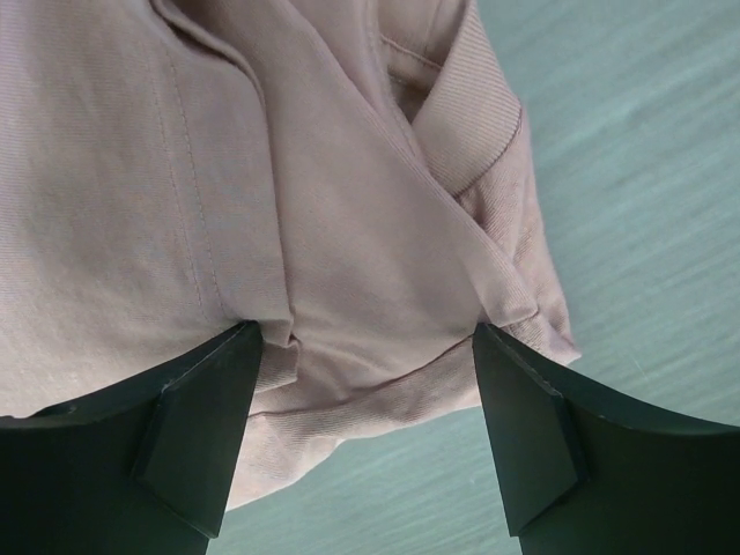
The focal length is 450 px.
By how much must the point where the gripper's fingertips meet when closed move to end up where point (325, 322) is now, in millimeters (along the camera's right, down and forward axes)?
(-12, -4, -6)

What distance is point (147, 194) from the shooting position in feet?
0.420

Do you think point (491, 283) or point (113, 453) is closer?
point (113, 453)

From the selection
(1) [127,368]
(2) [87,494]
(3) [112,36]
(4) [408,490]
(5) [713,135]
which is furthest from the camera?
(4) [408,490]

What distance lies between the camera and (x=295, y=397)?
159mm

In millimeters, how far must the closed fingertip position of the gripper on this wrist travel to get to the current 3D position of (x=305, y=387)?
30

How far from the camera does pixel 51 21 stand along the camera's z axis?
108mm

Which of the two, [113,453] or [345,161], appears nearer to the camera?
[113,453]

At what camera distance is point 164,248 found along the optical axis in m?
0.134

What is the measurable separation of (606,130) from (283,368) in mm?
123

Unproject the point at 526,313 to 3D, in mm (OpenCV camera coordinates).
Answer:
(49, 12, 143)

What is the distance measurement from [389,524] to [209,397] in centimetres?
14.6

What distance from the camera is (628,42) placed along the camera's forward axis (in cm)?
11.8

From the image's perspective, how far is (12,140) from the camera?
12.0 cm

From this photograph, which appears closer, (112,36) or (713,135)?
(112,36)

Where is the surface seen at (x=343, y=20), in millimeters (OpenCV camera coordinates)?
(-7, -62, 108)

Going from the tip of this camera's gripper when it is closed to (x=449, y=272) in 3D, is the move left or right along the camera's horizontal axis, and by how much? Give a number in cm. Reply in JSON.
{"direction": "right", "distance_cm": 2.6}

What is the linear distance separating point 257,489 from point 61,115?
14.2 centimetres

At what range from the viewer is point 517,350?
0.116 metres

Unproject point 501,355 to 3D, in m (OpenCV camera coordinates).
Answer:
(0.034, 0.021, 0.120)

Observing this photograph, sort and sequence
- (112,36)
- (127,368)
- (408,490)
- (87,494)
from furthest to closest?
(408,490)
(127,368)
(112,36)
(87,494)

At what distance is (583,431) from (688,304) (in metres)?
0.118

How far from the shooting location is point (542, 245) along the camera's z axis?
0.141 meters

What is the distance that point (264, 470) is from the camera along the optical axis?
16.7 centimetres

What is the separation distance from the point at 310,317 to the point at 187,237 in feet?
0.143

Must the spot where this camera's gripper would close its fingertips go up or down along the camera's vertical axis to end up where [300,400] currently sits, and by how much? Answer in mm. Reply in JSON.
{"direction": "down", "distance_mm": 26}

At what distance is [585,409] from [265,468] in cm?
12.7
